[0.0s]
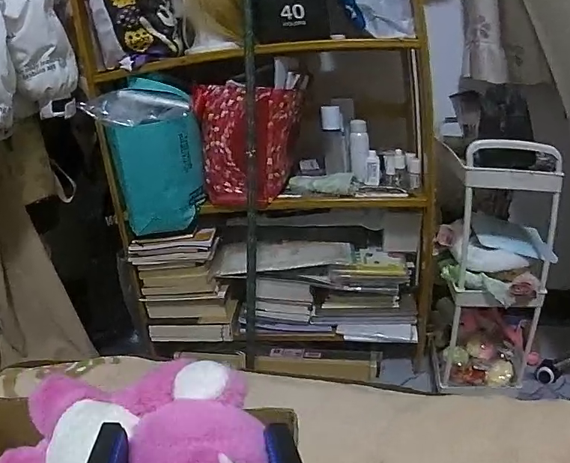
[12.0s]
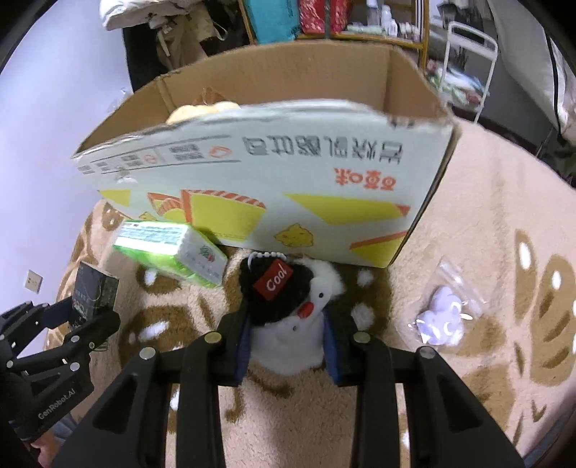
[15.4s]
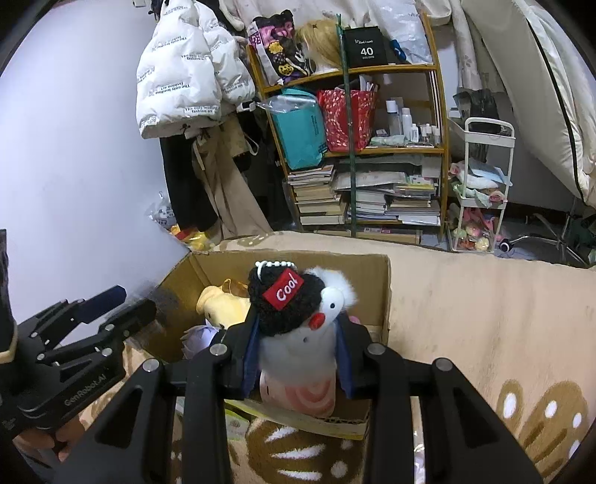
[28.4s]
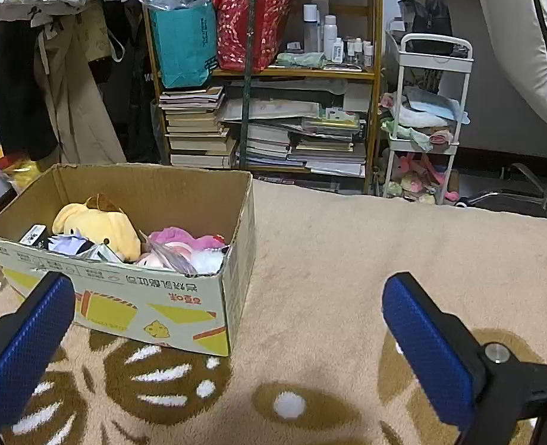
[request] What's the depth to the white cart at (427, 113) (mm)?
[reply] ~885 mm
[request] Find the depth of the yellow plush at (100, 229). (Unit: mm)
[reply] ~364 mm
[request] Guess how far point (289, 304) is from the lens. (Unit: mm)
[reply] ~371 mm
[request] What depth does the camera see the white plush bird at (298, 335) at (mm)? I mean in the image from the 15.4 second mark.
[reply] ~99 mm
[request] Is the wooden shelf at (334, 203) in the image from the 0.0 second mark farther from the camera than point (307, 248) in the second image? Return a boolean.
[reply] True
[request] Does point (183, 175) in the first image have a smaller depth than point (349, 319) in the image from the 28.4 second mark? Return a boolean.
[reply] False
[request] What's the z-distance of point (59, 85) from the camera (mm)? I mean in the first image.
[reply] ~799 mm
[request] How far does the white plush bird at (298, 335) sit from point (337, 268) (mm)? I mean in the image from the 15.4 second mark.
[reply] ~125 mm
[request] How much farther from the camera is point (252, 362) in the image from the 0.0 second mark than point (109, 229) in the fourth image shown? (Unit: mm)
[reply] 675 mm
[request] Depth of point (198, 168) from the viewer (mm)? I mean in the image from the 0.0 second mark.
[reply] ~946 mm
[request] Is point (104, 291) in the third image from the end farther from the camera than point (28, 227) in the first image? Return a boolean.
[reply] False
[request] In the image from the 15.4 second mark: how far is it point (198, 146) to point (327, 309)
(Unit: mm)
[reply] ~927 mm
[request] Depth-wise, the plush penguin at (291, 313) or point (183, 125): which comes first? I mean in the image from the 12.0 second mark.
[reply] Point (183, 125)
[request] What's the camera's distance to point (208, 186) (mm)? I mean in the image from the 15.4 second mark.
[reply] ~929 mm
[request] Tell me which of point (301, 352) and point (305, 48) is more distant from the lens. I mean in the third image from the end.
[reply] Point (305, 48)
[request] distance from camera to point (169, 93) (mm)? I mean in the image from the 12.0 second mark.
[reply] ~186 mm
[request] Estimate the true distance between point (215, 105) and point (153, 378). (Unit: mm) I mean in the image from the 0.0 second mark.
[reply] ~827 mm
